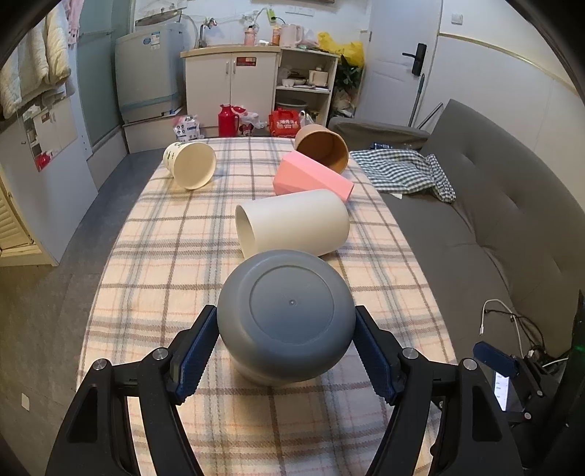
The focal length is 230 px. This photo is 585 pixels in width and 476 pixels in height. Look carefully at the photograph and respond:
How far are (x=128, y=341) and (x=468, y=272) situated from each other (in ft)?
2.678

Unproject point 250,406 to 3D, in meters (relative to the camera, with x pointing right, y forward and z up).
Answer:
(-0.026, 0.145, -0.123)

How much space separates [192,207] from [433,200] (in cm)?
90.2

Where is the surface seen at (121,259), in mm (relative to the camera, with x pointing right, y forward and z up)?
(-193, 218, -11)

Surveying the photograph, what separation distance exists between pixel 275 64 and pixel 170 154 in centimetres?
160.7

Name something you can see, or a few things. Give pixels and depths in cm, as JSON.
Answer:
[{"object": "cream cup", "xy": [190, 164], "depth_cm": 29.2}, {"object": "white cup", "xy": [292, 223], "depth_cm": 19.2}, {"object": "brown cup", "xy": [322, 146], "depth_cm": 36.1}, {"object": "pink faceted cup", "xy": [311, 178], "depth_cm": 26.7}, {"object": "grey cup", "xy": [287, 314], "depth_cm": 9.5}]

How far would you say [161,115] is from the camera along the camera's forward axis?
133.2 centimetres

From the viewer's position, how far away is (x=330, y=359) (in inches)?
3.50

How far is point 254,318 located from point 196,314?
0.125 meters

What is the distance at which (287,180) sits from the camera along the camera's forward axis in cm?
27.5

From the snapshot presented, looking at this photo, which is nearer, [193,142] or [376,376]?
[376,376]

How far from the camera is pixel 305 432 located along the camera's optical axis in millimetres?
134

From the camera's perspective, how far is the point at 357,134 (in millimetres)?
902

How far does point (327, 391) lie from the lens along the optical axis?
0.158m

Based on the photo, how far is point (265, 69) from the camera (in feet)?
4.244

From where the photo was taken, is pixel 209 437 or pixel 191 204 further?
pixel 191 204

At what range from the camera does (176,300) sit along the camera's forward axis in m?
0.198

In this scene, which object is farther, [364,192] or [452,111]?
[452,111]
